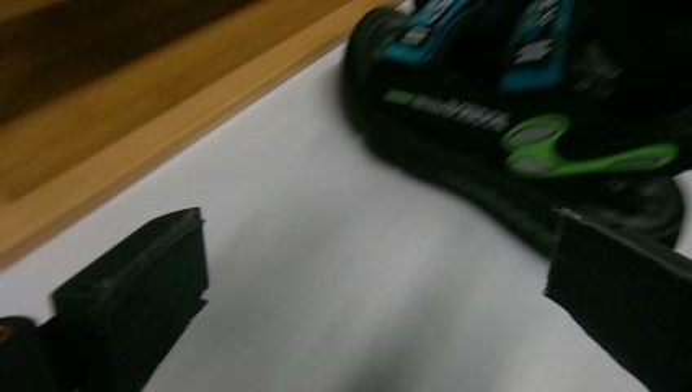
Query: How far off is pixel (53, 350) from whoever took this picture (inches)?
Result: Approximately 2.1 inches.
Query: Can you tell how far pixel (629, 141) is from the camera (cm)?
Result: Approximately 13.8 centimetres.
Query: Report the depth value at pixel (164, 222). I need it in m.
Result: Approximately 0.078 metres.
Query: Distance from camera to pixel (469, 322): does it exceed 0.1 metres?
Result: Yes.
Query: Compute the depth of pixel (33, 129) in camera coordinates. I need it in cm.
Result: Approximately 18.8 centimetres.
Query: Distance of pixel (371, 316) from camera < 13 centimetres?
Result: No.
